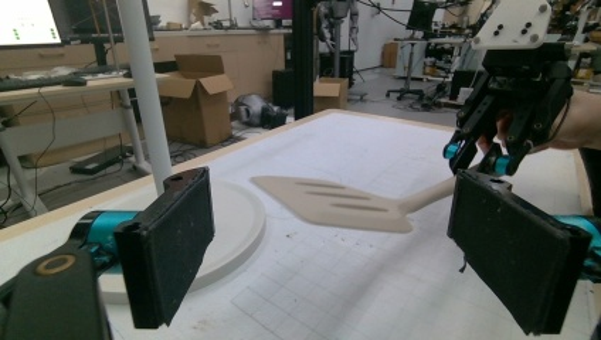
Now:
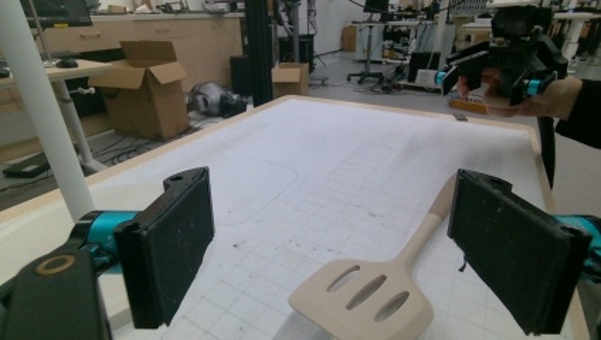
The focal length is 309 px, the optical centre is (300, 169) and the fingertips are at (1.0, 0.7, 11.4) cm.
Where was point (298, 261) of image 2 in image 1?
[343, 252]
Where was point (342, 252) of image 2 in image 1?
[382, 248]
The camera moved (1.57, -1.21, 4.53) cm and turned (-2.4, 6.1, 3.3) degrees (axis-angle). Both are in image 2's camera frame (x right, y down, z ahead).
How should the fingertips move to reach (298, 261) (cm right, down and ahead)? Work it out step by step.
Same point in image 1: (343, 252)
Lens distortion: small
Without the rotation = (343, 252) rotated by (2.4, -6.1, -3.3) degrees = (314, 236)
Disparity in y = 236 - 261 = -25 px
Pixels from centre = 236 - 169 = 67 px
Depth = (focal length * move down - pixels from centre * move ahead) / disparity = (309 * (-1.21) - 67 * 4.53) / (-25) = (-373.89 - 303.51) / (-25) = -677.4 / (-25) = 27.1 cm
Right of the camera = (x - centre x) * depth / focal length = (298 - 300) * 27.1 / 309 = -0.2 cm
Down from the camera = (y - centre y) * depth / focal length = (261 - 169) * 27.1 / 309 = 8.1 cm
From the fingertips = (right, down, depth) - fingertips = (-0.2, 8.1, 27.1) - (1.0, 0.7, 11.4) = (-1.2, 7.4, 15.7) cm
If I closed now, would that point be between the fingertips? no
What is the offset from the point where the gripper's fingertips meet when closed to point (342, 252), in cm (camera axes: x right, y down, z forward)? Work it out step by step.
Same point in image 1: (382, 248)
Lens distortion: small
Without the rotation = (382, 248) rotated by (2.4, -6.1, -3.3) degrees = (351, 229)
Disparity in y = 229 - 252 = -23 px
Pixels from centre = 229 - 169 = 60 px
Depth = (focal length * move down - pixels from centre * move ahead) / disparity = (309 * (-1.21) - 60 * 4.53) / (-23) = (-373.89 - 271.8) / (-23) = -645.69 / (-23) = 28.1 cm
Right of the camera = (x - centre x) * depth / focal length = (342 - 300) * 28.1 / 309 = 3.8 cm
Down from the camera = (y - centre y) * depth / focal length = (252 - 169) * 28.1 / 309 = 7.5 cm
From the fingertips = (right, down, depth) - fingertips = (3.8, 7.5, 28.1) - (1.0, 0.7, 11.4) = (2.8, 6.8, 16.7) cm
If I closed now, would that point be between the fingertips? no
